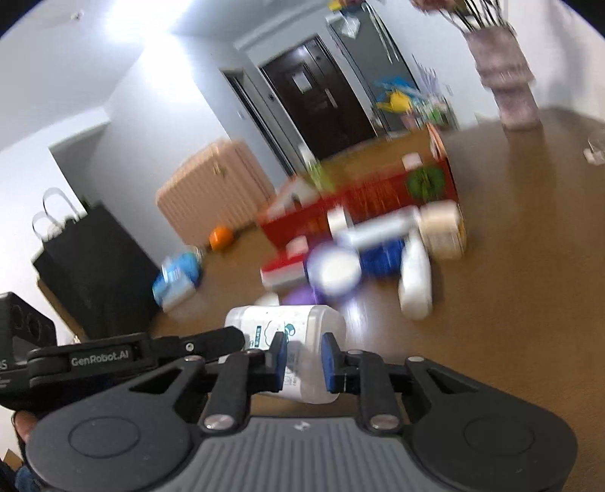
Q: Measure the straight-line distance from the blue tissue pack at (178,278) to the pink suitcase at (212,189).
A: Estimated: 25.7 cm.
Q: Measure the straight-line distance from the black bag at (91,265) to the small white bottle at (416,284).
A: Estimated: 65.0 cm.
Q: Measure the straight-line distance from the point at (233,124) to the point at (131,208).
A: Estimated: 194.2 cm.
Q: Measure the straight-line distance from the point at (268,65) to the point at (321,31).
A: Estimated: 110.0 cm.
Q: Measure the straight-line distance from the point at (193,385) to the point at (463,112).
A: Estimated: 195.0 cm.
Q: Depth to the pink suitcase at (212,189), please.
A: The pink suitcase at (212,189) sits about 69.4 cm away.
